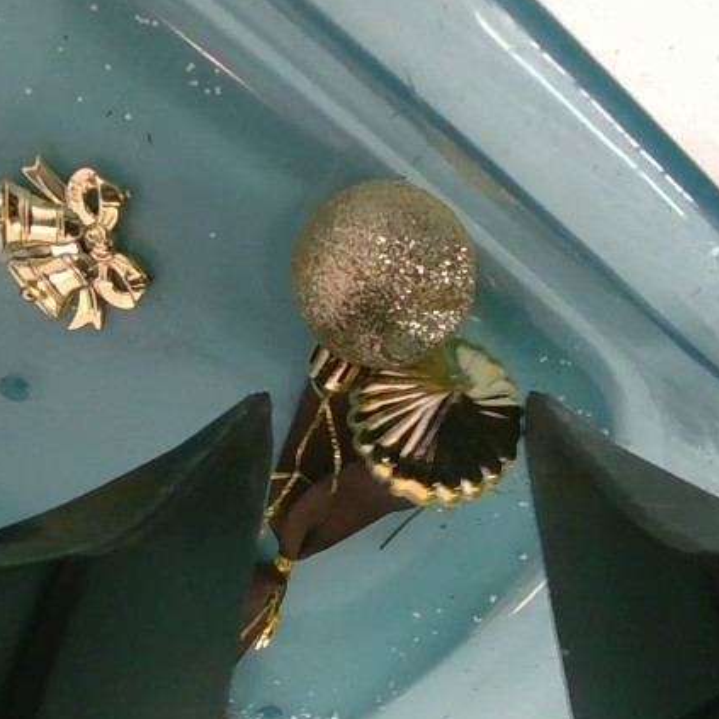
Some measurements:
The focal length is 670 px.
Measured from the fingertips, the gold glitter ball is 41 millimetres away.
